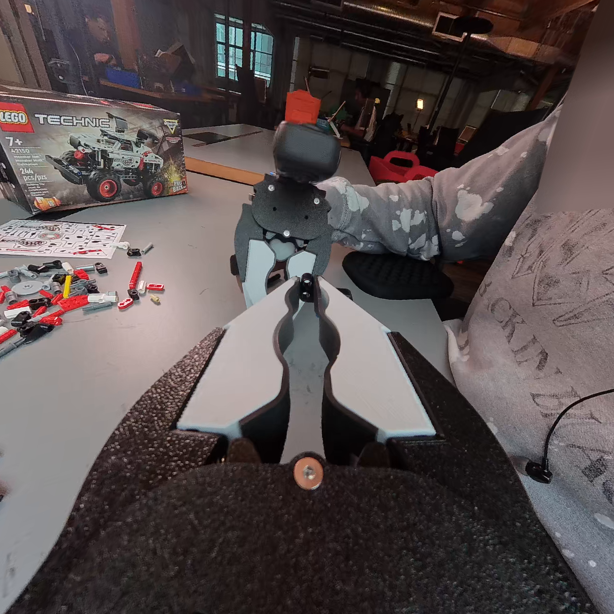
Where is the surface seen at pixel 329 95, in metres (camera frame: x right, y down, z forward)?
(0.430, -4.035, 4.914)

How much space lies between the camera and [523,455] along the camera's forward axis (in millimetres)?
200

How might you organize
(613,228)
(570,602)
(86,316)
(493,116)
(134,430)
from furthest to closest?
(493,116) → (86,316) → (613,228) → (134,430) → (570,602)

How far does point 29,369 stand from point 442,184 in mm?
508

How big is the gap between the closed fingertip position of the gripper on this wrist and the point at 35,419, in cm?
20.9

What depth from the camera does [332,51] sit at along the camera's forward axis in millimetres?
4880

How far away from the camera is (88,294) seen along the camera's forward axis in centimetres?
27.6

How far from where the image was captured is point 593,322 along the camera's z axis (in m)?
0.191

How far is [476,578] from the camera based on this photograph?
4.0 cm

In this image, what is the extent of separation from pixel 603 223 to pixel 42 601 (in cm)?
33.8

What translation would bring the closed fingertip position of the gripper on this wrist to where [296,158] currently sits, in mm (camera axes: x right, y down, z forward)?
(-7, -80, 10)

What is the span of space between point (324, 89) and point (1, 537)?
6.352 m

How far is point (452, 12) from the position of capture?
436.8cm

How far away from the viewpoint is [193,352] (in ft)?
0.281

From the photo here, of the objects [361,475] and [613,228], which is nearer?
[361,475]

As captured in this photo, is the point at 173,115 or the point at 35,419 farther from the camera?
the point at 173,115

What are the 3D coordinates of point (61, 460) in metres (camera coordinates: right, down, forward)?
(-0.154, 0.097, 0.162)

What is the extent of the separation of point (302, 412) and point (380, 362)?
15.6cm

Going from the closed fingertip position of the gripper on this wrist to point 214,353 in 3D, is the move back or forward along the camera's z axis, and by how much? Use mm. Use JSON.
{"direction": "back", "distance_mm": 67}

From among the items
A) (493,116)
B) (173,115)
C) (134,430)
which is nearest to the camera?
(134,430)

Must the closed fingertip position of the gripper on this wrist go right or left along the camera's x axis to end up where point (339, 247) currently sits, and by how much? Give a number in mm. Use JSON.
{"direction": "right", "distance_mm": 63}

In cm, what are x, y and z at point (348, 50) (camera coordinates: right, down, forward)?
(79.0, -486.4, 487.7)

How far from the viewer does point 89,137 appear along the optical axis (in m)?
0.385

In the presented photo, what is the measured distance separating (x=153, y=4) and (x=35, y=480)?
488.0 centimetres

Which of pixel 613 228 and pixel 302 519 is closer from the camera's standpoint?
pixel 302 519

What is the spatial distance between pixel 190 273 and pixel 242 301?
8.7 centimetres

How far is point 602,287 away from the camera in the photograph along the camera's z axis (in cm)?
19.1
